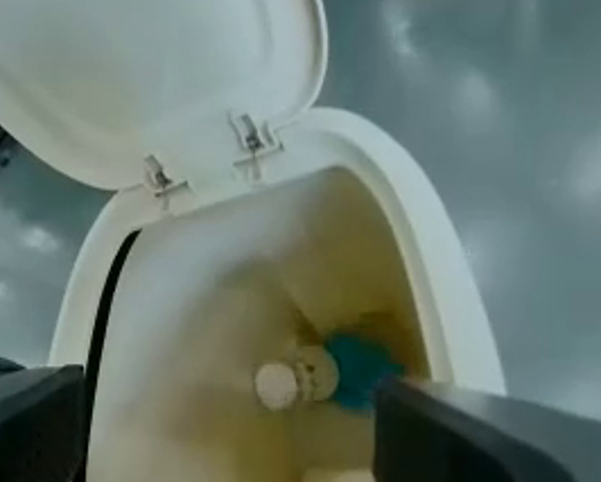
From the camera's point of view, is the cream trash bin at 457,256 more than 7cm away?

yes

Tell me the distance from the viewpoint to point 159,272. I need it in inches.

8.8in

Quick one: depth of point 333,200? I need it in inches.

8.2in

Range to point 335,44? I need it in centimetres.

86.1cm

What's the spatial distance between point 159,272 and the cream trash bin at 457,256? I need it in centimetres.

18.2cm

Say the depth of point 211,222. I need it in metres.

0.222m

